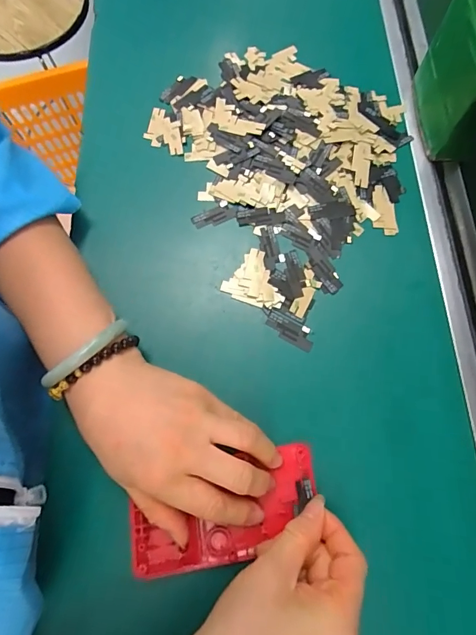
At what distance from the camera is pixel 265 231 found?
34.0 cm

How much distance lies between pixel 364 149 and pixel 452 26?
0.363 ft

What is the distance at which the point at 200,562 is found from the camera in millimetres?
286

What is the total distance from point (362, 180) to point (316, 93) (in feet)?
0.324

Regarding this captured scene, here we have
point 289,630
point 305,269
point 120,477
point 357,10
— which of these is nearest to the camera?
point 289,630

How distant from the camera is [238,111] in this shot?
0.356 m

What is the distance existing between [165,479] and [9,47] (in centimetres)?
89.0

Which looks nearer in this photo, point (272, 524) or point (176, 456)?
point (176, 456)

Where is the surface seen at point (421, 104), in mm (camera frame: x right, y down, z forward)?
(164, -189, 339)

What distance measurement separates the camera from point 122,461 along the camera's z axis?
0.257m

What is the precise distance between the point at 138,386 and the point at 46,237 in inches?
5.16

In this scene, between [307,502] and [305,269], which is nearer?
[307,502]

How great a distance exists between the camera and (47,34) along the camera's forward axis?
739 millimetres

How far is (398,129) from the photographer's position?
356mm

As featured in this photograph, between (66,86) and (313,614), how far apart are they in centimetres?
94.9

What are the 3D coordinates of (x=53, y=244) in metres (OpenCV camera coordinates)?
(-0.134, -0.055, 0.301)

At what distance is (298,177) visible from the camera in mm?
342

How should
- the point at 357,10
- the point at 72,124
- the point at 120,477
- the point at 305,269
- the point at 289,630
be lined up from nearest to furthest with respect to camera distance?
the point at 289,630, the point at 120,477, the point at 305,269, the point at 357,10, the point at 72,124

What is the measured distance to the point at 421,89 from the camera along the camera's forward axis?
33.5cm

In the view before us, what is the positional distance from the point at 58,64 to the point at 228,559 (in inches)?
35.30

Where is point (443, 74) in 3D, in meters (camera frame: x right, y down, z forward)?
(0.169, -0.201, 0.310)

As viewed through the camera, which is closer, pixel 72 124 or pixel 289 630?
pixel 289 630

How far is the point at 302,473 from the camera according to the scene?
296 millimetres
